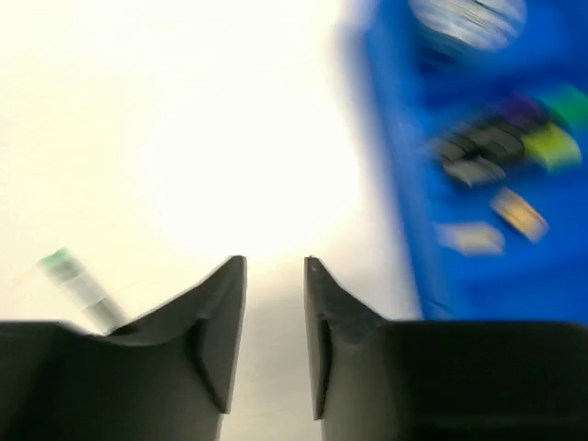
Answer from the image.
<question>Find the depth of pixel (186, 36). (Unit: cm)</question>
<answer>Estimated at 32.3 centimetres.</answer>
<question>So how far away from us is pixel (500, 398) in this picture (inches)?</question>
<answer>1.2 inches or so.</answer>
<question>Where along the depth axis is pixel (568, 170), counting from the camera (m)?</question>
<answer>Depth: 0.321 metres.</answer>
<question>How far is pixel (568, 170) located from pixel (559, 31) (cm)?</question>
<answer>Close to 12.6 centimetres.</answer>
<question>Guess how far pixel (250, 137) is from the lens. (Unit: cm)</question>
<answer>About 32.3 centimetres from the camera.</answer>
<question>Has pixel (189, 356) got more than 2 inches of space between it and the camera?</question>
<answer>Yes.</answer>
